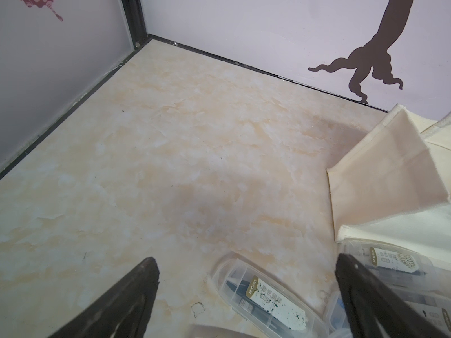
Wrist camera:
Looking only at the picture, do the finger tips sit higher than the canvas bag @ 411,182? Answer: Nope
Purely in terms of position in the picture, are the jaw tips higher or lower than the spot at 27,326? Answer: Higher
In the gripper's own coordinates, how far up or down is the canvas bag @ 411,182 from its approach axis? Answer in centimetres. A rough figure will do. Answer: 2 cm down
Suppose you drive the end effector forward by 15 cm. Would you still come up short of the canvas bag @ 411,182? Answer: Nope
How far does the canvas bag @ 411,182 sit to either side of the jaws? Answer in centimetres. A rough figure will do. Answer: 18 cm right
